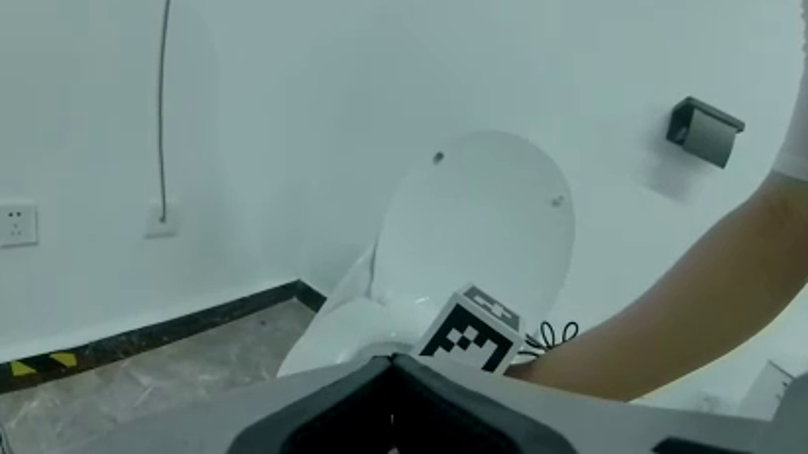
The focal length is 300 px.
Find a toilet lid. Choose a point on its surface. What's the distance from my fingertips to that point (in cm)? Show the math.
Where the fingertips would meet: pixel (396, 345), depth ≈ 11.0 cm
Toilet lid: pixel (482, 215), depth ≈ 56.9 cm
Forward = object depth − fingertip depth = 56.9 − 11.0 = 45.9 cm
Right of the fingertips ≈ 20.3 cm
Down from the fingertips ≈ -4.2 cm
Straight-line distance = √(forward² + right² + down²) = √(45.9² + 20.3² + (-4.2)²) = 50.4 cm
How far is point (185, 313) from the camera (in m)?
0.795
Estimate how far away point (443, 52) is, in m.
0.878
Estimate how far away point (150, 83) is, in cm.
53.1
